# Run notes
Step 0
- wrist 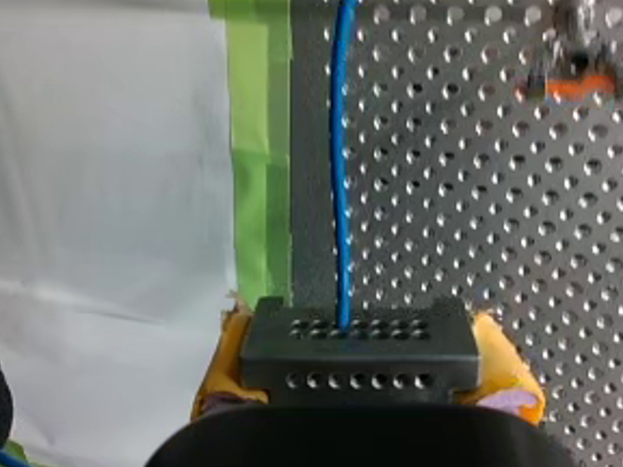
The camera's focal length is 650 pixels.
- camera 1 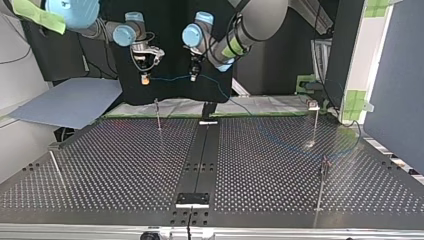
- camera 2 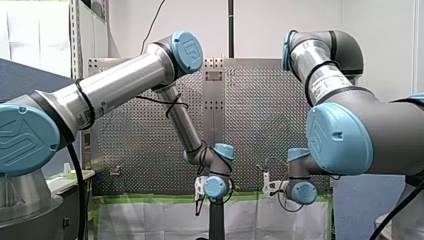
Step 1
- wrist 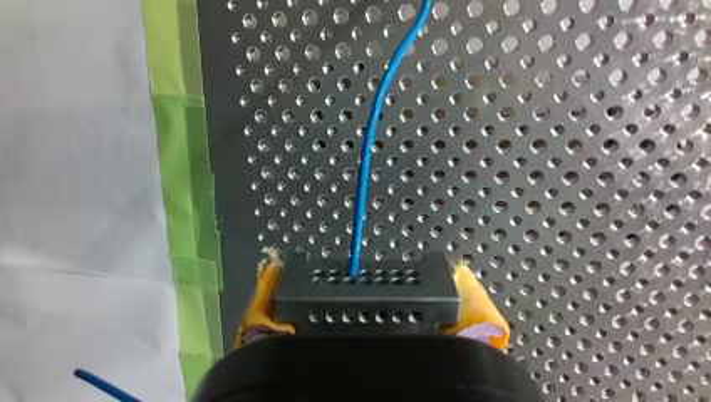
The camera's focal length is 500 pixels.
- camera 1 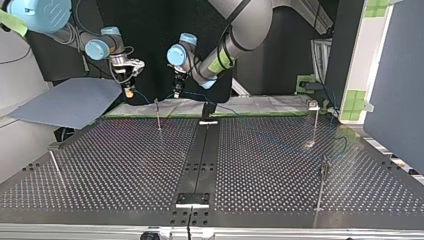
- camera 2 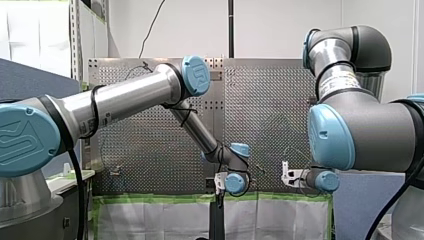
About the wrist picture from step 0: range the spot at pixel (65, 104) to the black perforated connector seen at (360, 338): 40.5 centimetres
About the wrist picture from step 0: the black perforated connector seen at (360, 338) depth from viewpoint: 11.6 centimetres
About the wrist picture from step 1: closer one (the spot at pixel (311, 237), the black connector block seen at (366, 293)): The black connector block seen at (366, 293)
